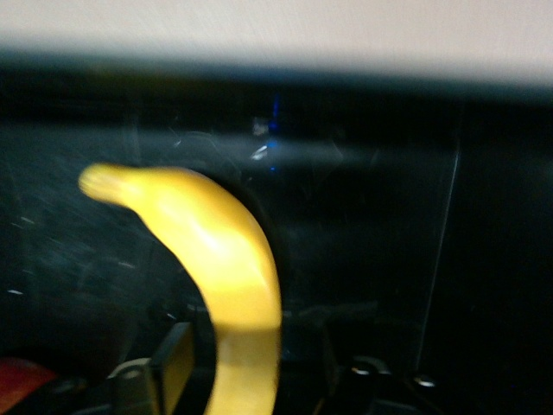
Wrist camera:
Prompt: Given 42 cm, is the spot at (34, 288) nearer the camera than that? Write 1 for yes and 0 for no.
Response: 1

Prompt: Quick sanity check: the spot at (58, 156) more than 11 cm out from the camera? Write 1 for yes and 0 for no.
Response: 1

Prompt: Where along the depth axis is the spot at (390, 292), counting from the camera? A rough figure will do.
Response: The spot at (390, 292) lies at roughly 19 cm from the camera.

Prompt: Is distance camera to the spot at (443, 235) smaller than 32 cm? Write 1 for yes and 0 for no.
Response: 1

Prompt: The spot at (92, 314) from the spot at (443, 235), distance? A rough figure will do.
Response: The vector from the spot at (92, 314) to the spot at (443, 235) has a length of 20 cm.

